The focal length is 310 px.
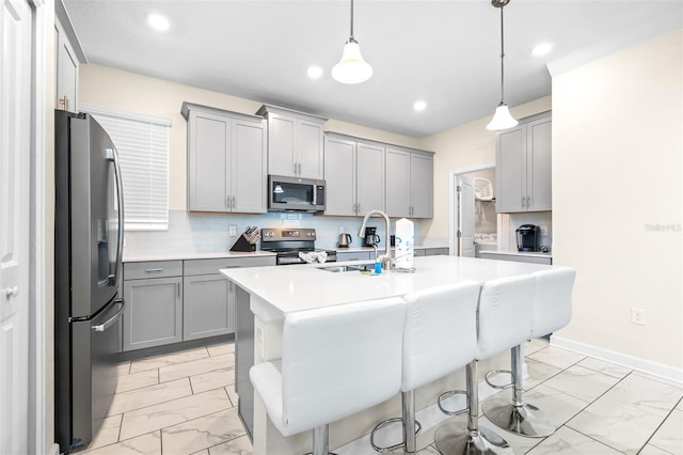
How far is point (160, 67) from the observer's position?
3.19 m

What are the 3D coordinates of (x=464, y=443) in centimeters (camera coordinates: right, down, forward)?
(64, 113, 164)

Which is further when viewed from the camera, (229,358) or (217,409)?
(229,358)

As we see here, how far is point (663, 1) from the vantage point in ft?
7.49

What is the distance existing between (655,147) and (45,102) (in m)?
4.07

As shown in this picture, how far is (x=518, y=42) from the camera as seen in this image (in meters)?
2.75

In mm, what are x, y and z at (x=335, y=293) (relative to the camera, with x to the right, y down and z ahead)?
(-24, 270, 1293)

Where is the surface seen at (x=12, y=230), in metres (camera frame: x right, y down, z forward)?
(-1.27, 0.01, 1.22)

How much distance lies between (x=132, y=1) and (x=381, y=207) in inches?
141

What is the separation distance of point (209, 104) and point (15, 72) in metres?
2.63

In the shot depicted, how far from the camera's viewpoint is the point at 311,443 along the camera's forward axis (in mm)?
1452

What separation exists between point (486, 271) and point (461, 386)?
0.79 m

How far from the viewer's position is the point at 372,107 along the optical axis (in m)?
4.23

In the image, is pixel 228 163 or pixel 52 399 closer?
pixel 52 399

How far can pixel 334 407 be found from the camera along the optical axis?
0.97m

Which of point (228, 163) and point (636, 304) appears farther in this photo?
point (228, 163)

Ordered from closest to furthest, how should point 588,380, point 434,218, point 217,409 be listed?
point 217,409
point 588,380
point 434,218

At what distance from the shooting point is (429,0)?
7.39 feet

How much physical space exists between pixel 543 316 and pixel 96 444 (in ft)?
8.33

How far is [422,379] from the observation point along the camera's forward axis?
1.21 m

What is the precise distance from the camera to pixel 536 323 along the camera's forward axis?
1.67 metres

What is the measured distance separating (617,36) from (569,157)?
1030mm

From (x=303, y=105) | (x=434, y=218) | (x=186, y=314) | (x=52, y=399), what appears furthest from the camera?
(x=434, y=218)
